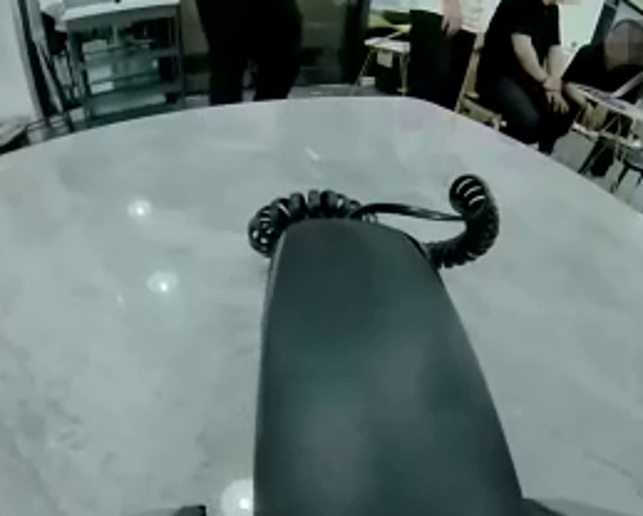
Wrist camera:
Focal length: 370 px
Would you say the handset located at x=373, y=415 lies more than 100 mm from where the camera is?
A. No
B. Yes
A.
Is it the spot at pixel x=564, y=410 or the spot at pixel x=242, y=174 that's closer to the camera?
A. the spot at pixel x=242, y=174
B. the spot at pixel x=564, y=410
B.
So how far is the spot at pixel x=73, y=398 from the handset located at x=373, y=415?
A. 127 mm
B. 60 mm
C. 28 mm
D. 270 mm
A.
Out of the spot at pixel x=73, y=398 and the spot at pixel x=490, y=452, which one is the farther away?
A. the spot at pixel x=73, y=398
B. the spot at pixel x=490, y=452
A.
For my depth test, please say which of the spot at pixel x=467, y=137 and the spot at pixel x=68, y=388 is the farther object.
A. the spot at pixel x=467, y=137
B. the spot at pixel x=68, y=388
A.
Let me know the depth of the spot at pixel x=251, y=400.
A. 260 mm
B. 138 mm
B.
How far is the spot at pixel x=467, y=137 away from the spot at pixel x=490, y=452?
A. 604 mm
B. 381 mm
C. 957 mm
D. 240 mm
B.
